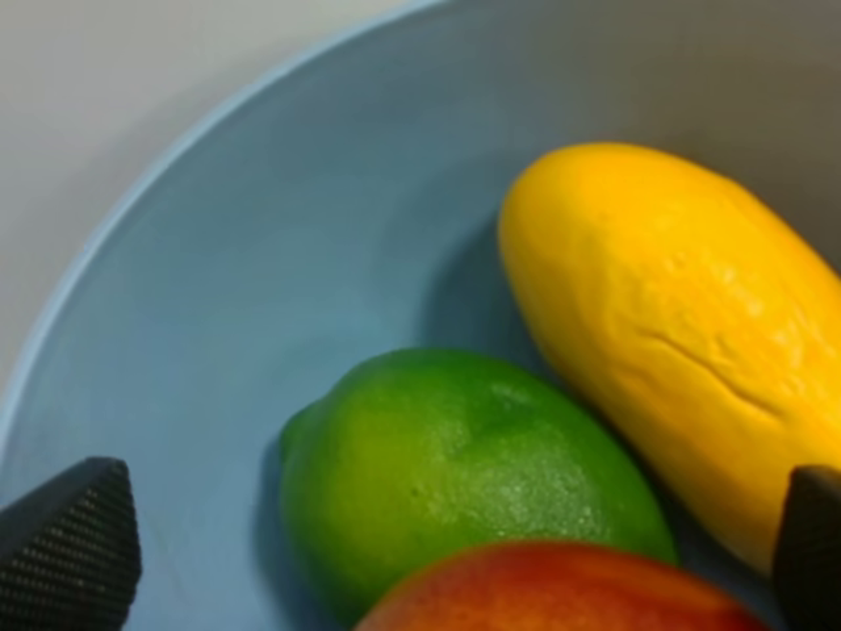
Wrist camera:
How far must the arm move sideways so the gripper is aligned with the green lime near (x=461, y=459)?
0.3 centimeters to the right
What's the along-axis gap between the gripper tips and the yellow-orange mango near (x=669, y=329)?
~3.9 centimeters
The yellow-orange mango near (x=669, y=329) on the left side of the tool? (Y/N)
N
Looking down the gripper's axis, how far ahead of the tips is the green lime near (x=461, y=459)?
~2.5 centimeters
